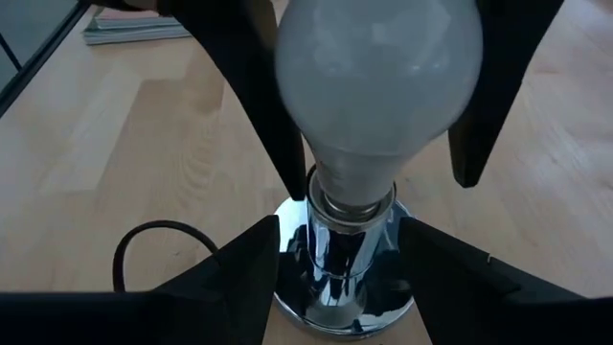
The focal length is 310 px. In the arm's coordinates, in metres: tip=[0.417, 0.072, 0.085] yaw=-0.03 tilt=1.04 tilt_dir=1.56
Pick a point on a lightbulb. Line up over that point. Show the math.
Lightbulb: pixel (378, 67)
Spot straight below the gripper: (337, 226)
Error right in the picture ≈ 0.007 m
Error up in the picture ≈ 0.005 m
Picture right, in the arm's axes = (cos(yaw), sin(yaw)) = (cos(-0.03), sin(-0.03)) = (1.000, -0.030)
Picture up, in the arm's axes = (-sin(yaw), cos(yaw)) = (0.030, 1.000)
Move = error right × picture right + error up × picture up = 0.007 × (1.000, -0.030) + 0.005 × (0.030, 1.000) = (0.007, 0.005) m
Goal = tip + move = (0.417, 0.072) + (0.007, 0.005) = (0.424, 0.077) m
Distance to move = √(0.007² + 0.005²) = 0.009 m
Lined up already (within 0.02 m)? 0.009 < 0.02, so yes
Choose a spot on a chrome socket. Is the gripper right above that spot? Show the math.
Chrome socket: pixel (347, 251)
Spot straight below the gripper: (337, 226)
Error right in the picture ≈ 0.007 m
Error up in the picture ≈ 0.008 m (as if seen from straight overhead; perspective puts the point's pixel below the landing spot)
Picture right, in the arm's axes = (cos(yaw), sin(yaw)) = (cos(-0.03), sin(-0.03)) = (1.000, -0.030)
Picture up, in the arm's axes = (-sin(yaw), cos(yaw)) = (0.030, 1.000)
Move = error right × picture right + error up × picture up = 0.007 × (1.000, -0.030) + 0.008 × (0.030, 1.000) = (0.007, 0.008) m
Goal = tip + move = (0.417, 0.072) + (0.007, 0.008) = (0.424, 0.080) m
Distance to move = √(0.007² + 0.008²) = 0.011 m
Lined up (within 0.02 m)? 0.011 < 0.02, so yes
